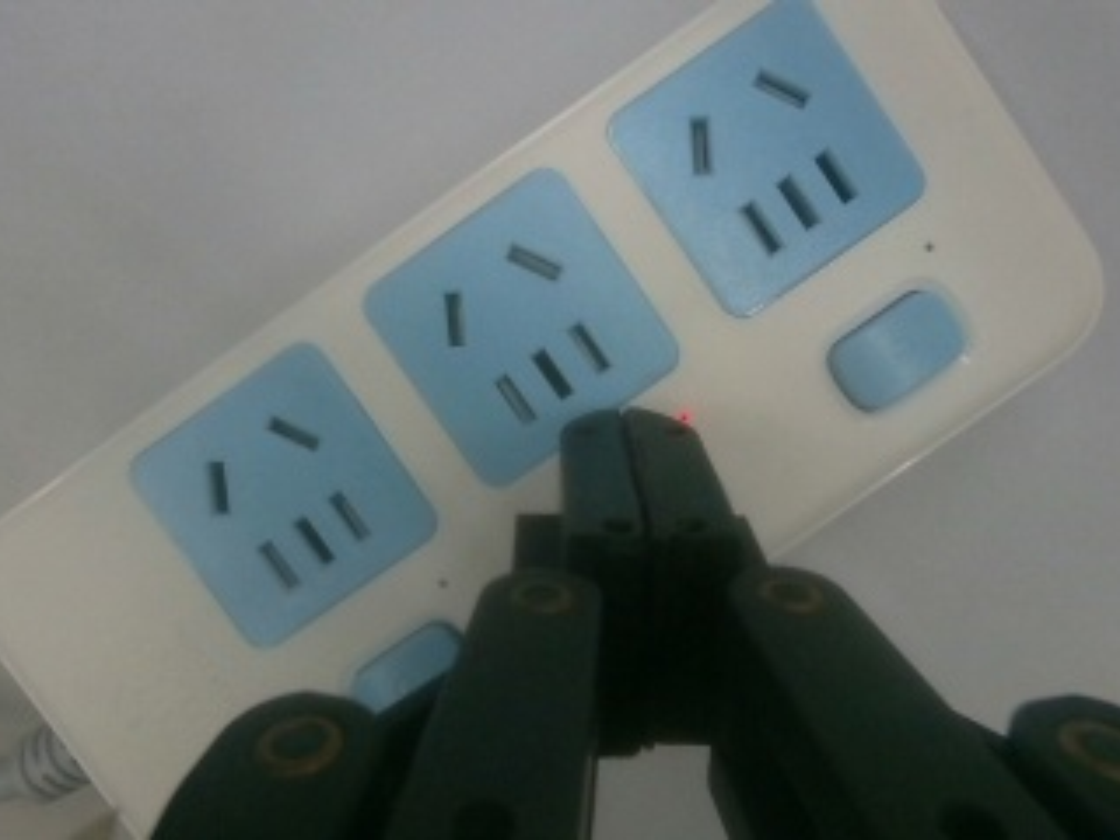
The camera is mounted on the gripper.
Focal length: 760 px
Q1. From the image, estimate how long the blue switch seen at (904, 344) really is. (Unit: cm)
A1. About 1.9 centimeters.

